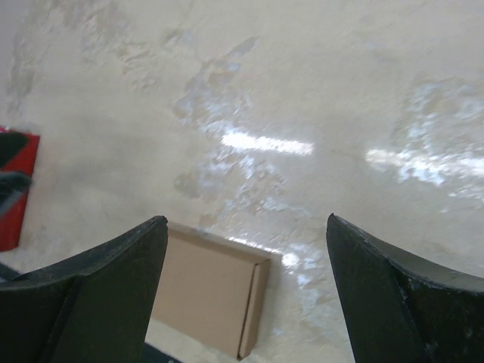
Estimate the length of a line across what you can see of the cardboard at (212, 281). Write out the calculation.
Actual span ≈ 9.2 cm
Opposite edges: (195, 338), (225, 240)
Apparent span = √((225 - 195)² + (338 - 240)²) = 102 px
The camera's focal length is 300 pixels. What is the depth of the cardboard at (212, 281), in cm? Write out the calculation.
Distance from the camera = focal length · actual span / apparent span = 300 · 9.2 / 102 = 27.1 cm
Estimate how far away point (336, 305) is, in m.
0.242
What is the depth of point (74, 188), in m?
0.406
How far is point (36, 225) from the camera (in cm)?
44.5
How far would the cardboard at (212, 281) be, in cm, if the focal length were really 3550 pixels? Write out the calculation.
Distance from the camera = focal length · actual span / apparent span = 3550 · 9.2 / 102 = 320.2 cm
